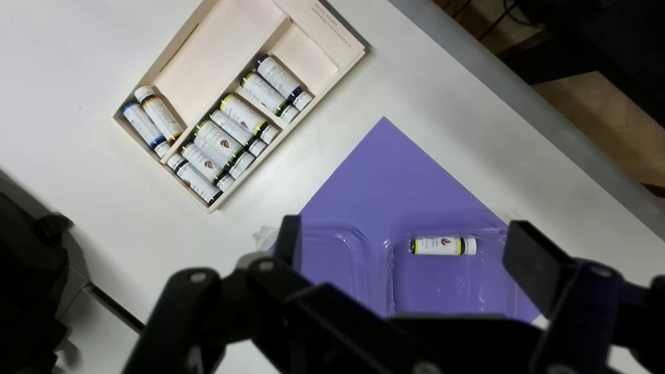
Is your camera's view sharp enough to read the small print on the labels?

No, it's too blurry

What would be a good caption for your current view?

A robot gripper above a bottle in a clear tray, with a box of similar bottles nearby.

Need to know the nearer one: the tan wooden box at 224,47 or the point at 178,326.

point at 178,326

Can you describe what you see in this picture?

A wooden box holding several small labelled bottles sits on a pale table, near a purple sheet with clear plastic trays on it, one of which holds a single bottle, with my black gripper at the bottom edge.

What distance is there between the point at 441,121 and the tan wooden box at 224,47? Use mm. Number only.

287

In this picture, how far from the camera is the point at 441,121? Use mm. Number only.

471

